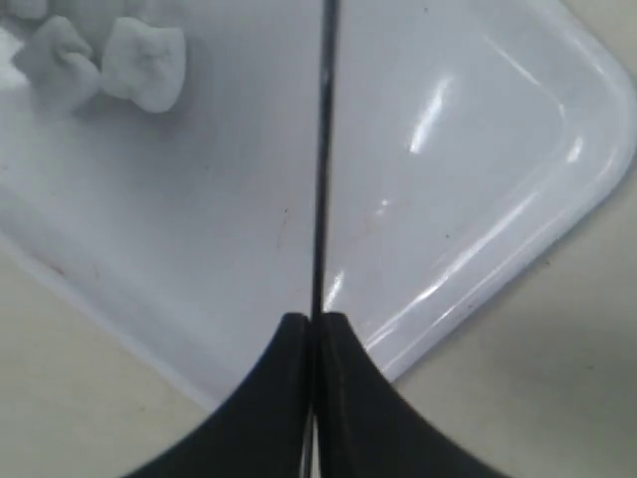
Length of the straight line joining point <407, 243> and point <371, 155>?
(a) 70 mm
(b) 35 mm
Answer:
(b) 35 mm
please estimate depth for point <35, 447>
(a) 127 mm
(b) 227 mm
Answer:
(b) 227 mm
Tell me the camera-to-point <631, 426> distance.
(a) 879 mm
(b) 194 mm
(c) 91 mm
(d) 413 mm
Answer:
(b) 194 mm
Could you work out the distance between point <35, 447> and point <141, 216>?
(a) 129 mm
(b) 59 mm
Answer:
(a) 129 mm
